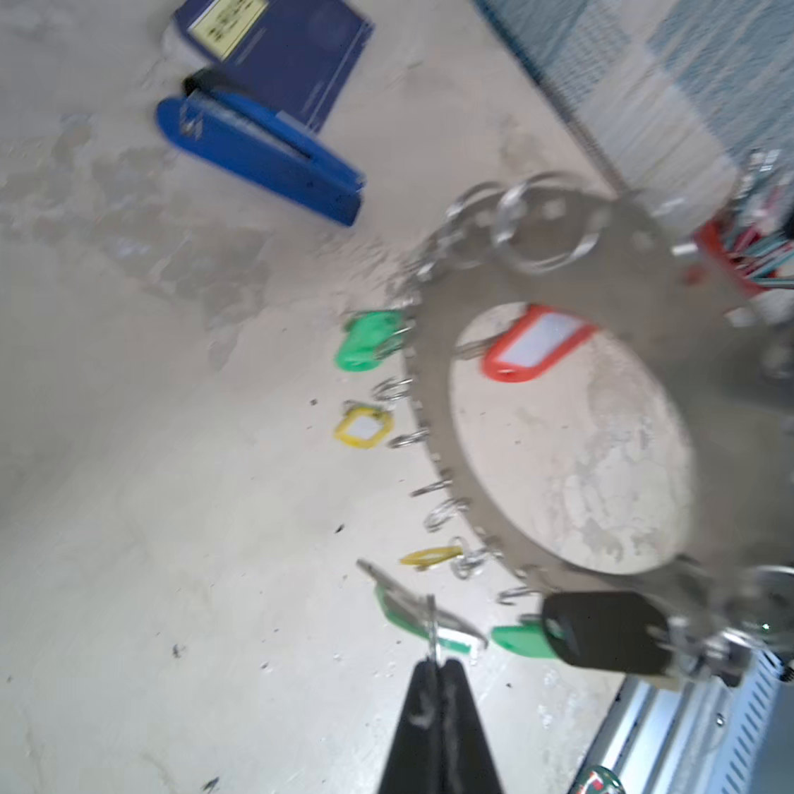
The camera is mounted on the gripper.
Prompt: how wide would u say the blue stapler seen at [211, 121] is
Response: 2.2 inches

